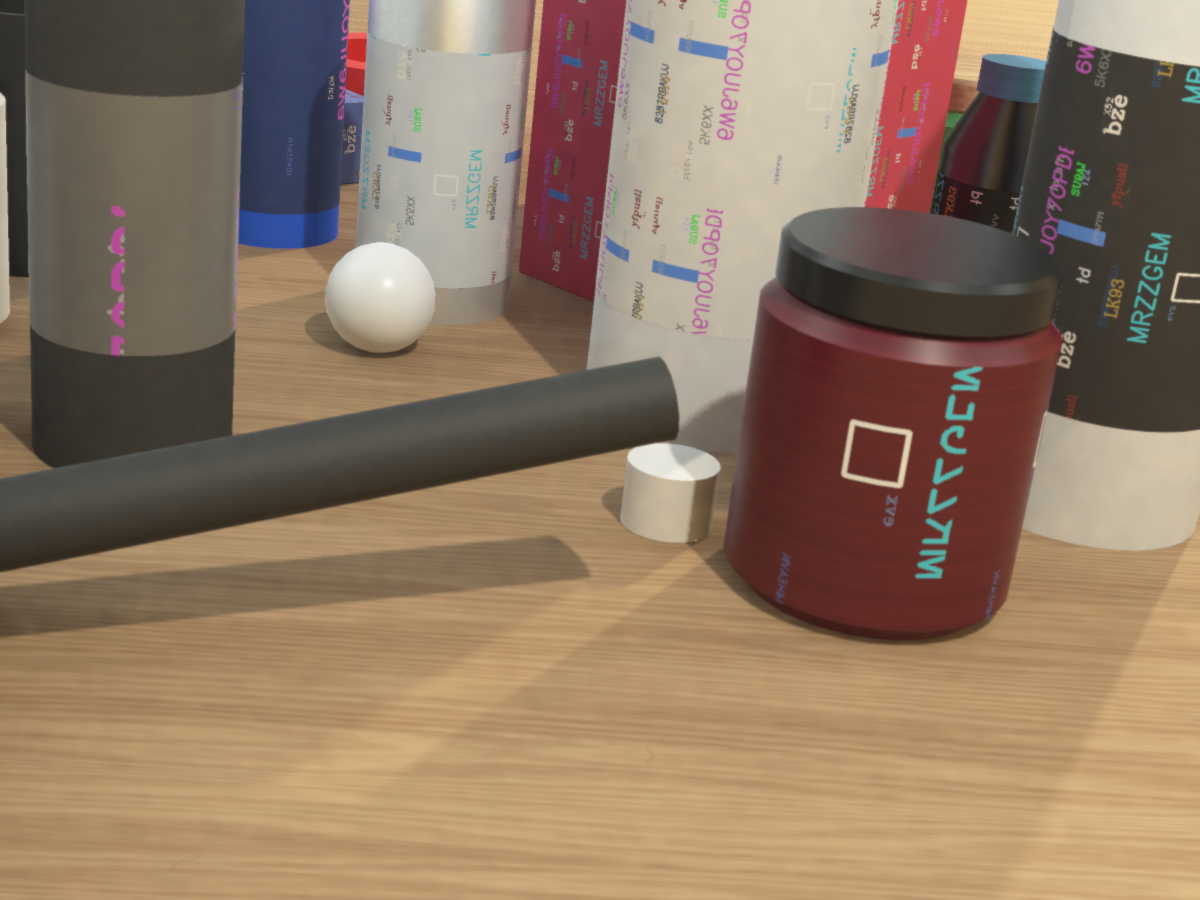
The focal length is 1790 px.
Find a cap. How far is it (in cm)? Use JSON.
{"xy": [670, 493], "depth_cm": 52.2}
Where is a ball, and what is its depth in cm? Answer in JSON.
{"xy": [380, 297], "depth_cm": 63.0}
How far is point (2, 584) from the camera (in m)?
0.462
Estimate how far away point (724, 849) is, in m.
0.387
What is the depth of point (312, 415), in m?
0.591
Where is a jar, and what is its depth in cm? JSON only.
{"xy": [892, 420], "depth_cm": 45.6}
